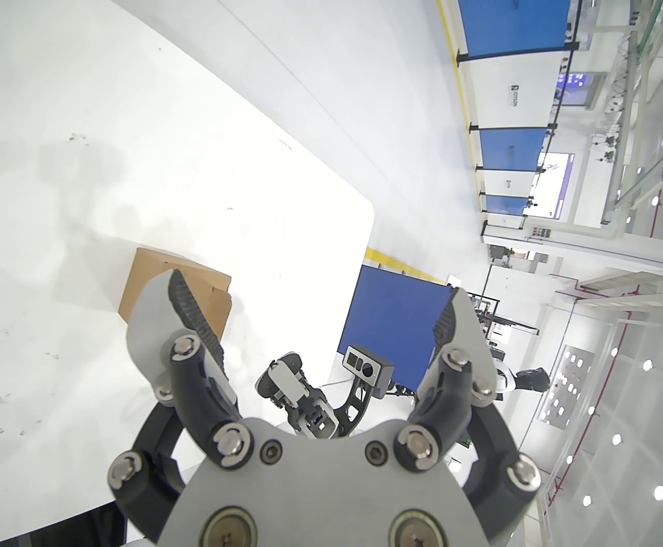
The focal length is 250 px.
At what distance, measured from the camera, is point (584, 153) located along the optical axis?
475.3 centimetres

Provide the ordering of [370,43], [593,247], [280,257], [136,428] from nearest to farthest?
[136,428] → [280,257] → [370,43] → [593,247]

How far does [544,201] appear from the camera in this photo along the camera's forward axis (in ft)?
17.441

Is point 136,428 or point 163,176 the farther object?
point 136,428

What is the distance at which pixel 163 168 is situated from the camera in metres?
0.278

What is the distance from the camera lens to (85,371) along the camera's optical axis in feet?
0.874

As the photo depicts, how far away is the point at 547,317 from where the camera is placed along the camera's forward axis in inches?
233.66

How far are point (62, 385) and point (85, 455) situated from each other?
109mm

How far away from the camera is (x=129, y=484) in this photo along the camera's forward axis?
60 mm

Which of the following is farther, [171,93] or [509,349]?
[509,349]

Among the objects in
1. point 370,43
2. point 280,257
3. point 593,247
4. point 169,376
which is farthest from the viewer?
point 593,247

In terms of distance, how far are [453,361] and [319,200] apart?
1.520ft

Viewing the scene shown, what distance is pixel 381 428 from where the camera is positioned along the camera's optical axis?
0.203 ft

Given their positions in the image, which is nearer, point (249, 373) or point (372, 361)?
point (372, 361)

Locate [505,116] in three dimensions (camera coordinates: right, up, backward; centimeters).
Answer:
(256.4, 231.0, -329.0)

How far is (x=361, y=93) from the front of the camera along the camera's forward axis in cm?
154.0

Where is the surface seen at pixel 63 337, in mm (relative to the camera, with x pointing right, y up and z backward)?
(-274, -61, -243)

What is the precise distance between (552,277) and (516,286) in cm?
82.6

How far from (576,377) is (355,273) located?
8.111 metres

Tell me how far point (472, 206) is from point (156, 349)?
6113 millimetres

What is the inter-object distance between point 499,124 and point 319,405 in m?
4.786

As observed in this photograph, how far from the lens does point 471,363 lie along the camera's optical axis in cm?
8.1

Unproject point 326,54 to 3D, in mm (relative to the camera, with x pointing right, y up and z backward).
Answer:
(19, 1180, -1238)
